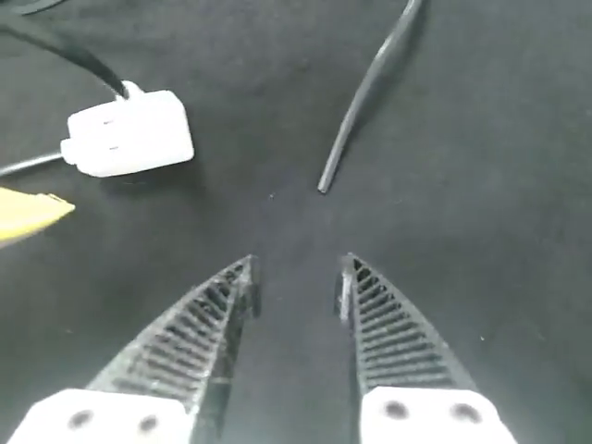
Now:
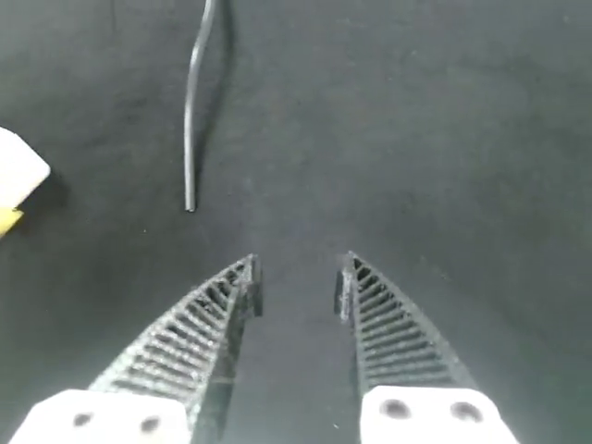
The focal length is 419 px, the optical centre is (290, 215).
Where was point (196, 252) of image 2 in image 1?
[311, 231]
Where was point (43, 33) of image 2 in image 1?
out of view
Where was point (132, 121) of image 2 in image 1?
[291, 84]
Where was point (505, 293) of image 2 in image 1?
[587, 370]
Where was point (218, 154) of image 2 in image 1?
[362, 145]
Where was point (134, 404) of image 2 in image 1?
on the gripper
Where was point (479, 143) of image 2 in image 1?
out of view
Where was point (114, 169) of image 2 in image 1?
[259, 125]
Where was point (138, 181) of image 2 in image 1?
[277, 145]
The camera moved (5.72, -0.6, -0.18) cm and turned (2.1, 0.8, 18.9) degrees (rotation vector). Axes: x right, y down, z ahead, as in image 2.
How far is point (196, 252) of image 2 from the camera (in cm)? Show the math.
In image 1: (311, 231)
Lens distortion: small
With the camera's turn undone = (311, 231) rotated by (-2.1, -0.8, -18.9) degrees = (312, 239)
Parallax in x = 312 − 196 = 116 px
Pixels from centre = 312 − 290 = 22 px
Depth = (focal length × move right − pixels from centre × move ahead) ÷ parallax = (419 × 5.72 − 22 × (-0.18)) ÷ 116 = (2396.68 − (-3.96)) ÷ 116 = 2400.64 ÷ 116 = 20.7 cm
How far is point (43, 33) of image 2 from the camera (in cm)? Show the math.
In image 1: out of view, so can't triangulate
Depth ≈ 21.5 cm
